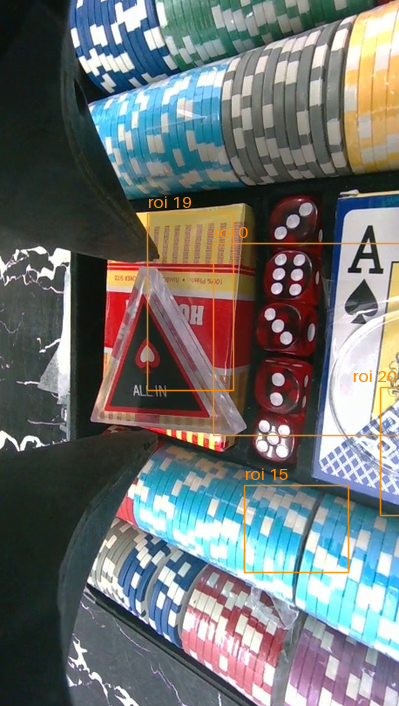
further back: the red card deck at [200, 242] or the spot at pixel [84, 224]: the red card deck at [200, 242]
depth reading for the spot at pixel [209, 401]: 14 cm
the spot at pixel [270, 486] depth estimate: 13 cm
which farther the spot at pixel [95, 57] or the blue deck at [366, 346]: the spot at pixel [95, 57]
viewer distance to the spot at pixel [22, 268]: 26 cm
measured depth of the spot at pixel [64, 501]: 8 cm
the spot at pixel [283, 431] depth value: 14 cm
